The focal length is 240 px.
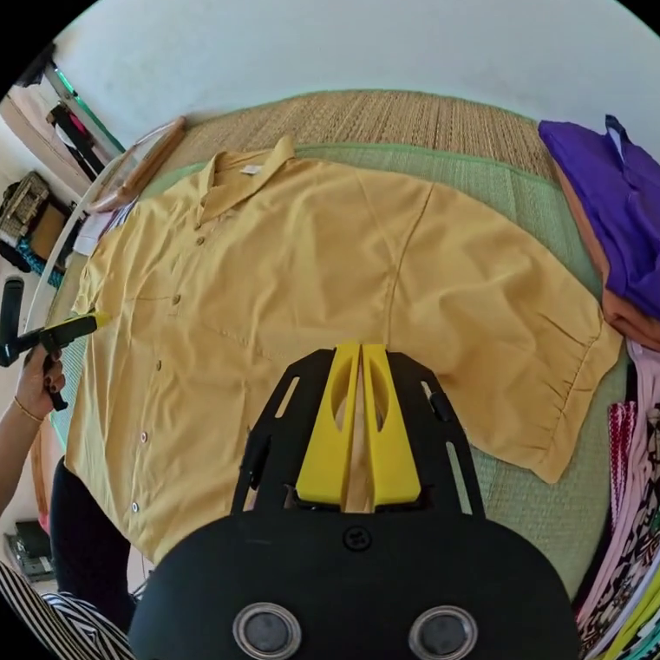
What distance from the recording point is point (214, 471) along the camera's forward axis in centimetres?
20.5

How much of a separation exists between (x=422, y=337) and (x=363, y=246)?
113 mm

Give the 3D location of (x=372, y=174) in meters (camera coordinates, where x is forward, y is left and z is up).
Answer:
(0.273, -0.049, 0.199)

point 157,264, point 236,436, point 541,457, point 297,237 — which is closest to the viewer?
point 541,457

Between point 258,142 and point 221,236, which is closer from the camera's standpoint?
point 221,236

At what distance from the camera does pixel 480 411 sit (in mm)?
166

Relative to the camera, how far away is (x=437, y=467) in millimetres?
58

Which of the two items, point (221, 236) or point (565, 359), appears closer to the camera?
point (565, 359)

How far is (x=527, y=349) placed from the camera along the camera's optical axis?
0.553 feet

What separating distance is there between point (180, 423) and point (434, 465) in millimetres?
271

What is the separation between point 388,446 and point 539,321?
21.1 cm

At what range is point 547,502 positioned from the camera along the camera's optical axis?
12.4 cm

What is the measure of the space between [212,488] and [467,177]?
46.5cm

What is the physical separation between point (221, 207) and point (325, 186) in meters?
0.154

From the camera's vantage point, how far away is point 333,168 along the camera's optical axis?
29.1cm

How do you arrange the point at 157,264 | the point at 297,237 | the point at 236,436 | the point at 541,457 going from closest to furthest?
1. the point at 541,457
2. the point at 236,436
3. the point at 297,237
4. the point at 157,264

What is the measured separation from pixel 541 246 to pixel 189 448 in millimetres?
440

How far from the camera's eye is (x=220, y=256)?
293mm

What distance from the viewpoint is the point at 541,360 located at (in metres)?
0.163

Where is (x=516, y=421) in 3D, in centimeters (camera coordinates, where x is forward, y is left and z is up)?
(15.5, -15.5, -7.5)

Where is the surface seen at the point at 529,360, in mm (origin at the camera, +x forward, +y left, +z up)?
(166, -174, -23)

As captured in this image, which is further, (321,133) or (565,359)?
(321,133)

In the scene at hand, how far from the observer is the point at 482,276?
0.201 meters
